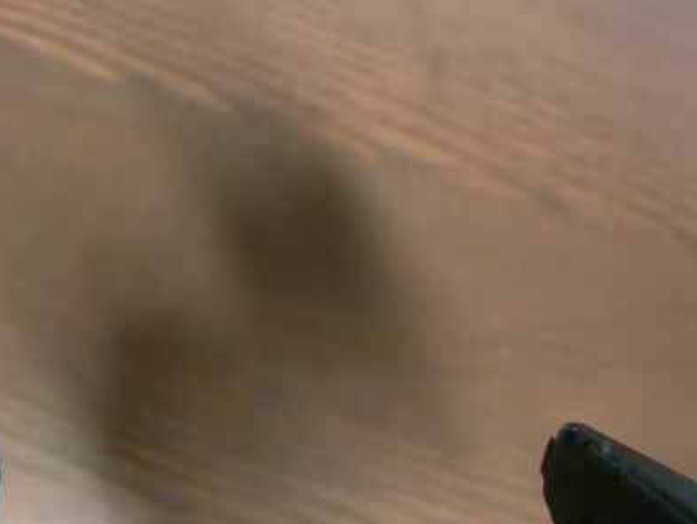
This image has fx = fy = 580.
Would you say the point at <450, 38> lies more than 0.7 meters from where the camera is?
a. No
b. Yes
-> a
